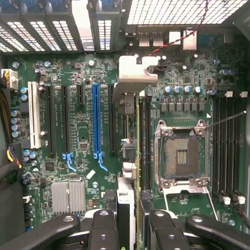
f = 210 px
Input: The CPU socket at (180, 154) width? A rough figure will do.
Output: Approx. 76 mm.
